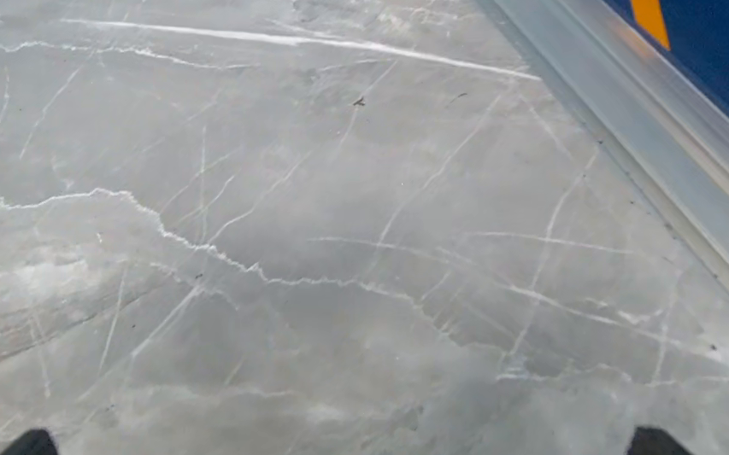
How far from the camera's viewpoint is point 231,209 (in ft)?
0.72

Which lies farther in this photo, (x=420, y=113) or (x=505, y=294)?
(x=420, y=113)

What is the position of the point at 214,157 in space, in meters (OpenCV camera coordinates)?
(-0.061, -0.028, 0.231)

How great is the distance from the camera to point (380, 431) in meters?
0.18

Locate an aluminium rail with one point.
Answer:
(693,184)

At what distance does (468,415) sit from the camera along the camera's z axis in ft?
0.61

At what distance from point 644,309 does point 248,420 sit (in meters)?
0.13

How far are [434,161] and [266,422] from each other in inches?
4.24

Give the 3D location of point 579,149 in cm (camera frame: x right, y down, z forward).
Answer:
(8.5, -3.0, 23.0)

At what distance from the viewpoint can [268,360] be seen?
19.3 cm

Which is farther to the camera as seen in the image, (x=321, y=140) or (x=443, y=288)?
(x=321, y=140)

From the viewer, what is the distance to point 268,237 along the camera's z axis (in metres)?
0.21

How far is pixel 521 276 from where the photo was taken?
0.21 meters

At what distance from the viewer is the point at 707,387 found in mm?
188

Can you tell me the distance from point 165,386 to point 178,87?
12.3 cm

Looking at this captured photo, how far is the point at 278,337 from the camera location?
0.644 ft

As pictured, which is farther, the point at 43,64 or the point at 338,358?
the point at 43,64

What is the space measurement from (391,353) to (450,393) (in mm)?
21
